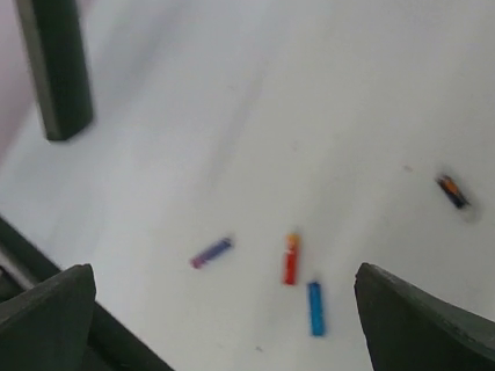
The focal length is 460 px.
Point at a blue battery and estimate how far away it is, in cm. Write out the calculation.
Position in the image: (313, 288)
Edges: (314, 281), (318, 336)
Size in the image = sqrt((318 - 314)^2 + (336 - 281)^2) = 55 px
Real size ≈ 4.4 cm
Depth = focal length * real size / size in the image = 460 * 4.4 / 55 = 36.8 cm
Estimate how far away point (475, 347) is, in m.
0.079
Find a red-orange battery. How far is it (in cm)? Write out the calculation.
Position in the image: (293, 239)
Edges: (288, 284), (294, 234)
Size in the image = sqrt((294 - 288)^2 + (284 - 234)^2) = 50 px
Real size ≈ 4.4 cm
Depth = focal length * real size / size in the image = 460 * 4.4 / 50 = 40.5 cm
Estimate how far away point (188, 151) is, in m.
0.496
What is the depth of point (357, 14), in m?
0.430
